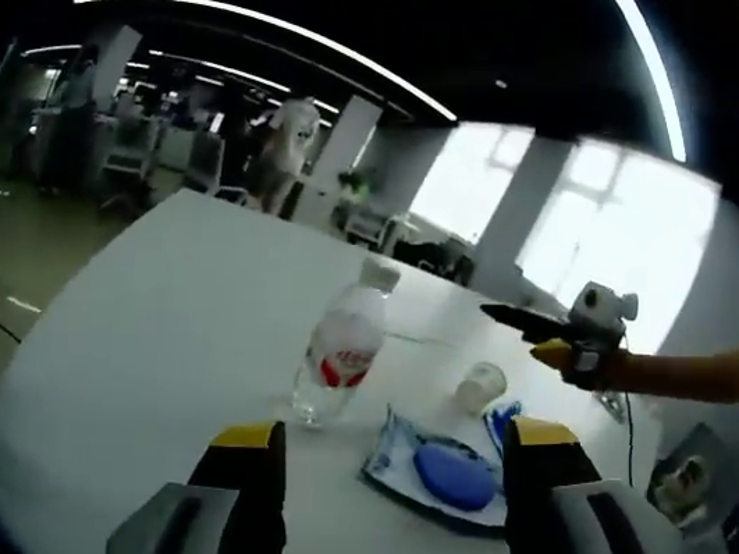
Find the distance between pixel [608, 226] and the camera.
A: 7 feet
B: 30 feet
C: 14 feet
D: 64 feet
A
What distance separates pixel [369, 217] from the camera?
A: 20 feet
B: 36 feet
C: 6 feet
D: 11 feet
D
Who's farther from the camera here, the crinkly blue-and-white packet at pixel [448, 471] or pixel [600, 134]?
A: pixel [600, 134]
B: the crinkly blue-and-white packet at pixel [448, 471]
A
Report the depth value at pixel [404, 127].
A: 18 feet
B: 12 feet
C: 8 feet
A
What is the depth value of pixel [567, 260]?
A: 20 feet
B: 8 feet
C: 12 feet
B
Looking at this photo, is pixel [318, 352] or pixel [306, 345] farther from where the picture was taken?
A: pixel [318, 352]
B: pixel [306, 345]
B
How far is pixel [567, 260] to the crinkly blue-and-white packet at pixel [448, 471]?
A: 4 feet
B: 6 feet
C: 3 feet
D: 9 feet
D
